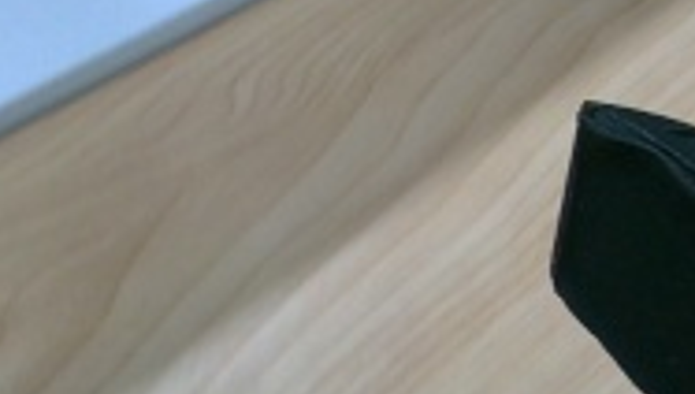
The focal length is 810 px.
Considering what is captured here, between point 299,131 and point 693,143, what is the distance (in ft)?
0.550

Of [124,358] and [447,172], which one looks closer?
[124,358]

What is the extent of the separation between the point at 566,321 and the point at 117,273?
12.0cm

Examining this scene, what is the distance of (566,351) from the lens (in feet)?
0.733

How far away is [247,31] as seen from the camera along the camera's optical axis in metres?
0.281

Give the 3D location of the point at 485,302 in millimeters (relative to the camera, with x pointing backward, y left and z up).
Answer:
(-229, -35, -28)

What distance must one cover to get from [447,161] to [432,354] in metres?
0.067

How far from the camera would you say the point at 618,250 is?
0.100m

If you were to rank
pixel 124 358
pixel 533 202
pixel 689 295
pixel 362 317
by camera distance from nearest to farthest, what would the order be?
pixel 689 295 → pixel 124 358 → pixel 362 317 → pixel 533 202

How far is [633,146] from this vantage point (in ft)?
0.318

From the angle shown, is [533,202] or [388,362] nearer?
[388,362]

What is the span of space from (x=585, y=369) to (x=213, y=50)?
149 millimetres

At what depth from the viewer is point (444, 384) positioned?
8.33 inches

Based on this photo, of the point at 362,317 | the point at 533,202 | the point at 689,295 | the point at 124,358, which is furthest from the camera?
the point at 533,202

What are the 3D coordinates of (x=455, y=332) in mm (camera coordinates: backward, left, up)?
(-221, -27, -35)

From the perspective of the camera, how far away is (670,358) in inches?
3.70

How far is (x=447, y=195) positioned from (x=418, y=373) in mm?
60

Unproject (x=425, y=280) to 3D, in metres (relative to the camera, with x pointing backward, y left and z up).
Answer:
(-0.229, -0.020, -0.023)

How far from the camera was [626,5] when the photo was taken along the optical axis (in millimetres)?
322

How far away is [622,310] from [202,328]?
129mm

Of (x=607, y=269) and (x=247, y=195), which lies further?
(x=247, y=195)

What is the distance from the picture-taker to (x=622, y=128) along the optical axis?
0.331 ft

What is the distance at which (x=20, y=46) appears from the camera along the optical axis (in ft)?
0.784
